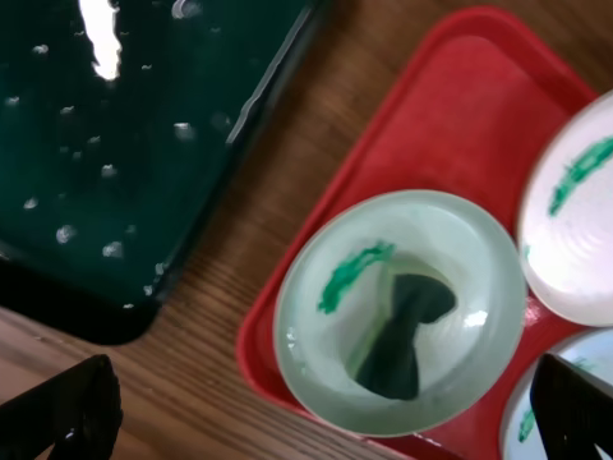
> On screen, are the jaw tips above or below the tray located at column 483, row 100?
In the frame, the jaw tips are below the tray located at column 483, row 100.
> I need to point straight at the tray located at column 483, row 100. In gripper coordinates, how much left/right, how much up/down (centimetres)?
Aligning the claw with the tray located at column 483, row 100 in the end effector's frame takes 10.8cm to the right and 2.8cm up.
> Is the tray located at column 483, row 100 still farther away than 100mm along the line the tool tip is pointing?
yes
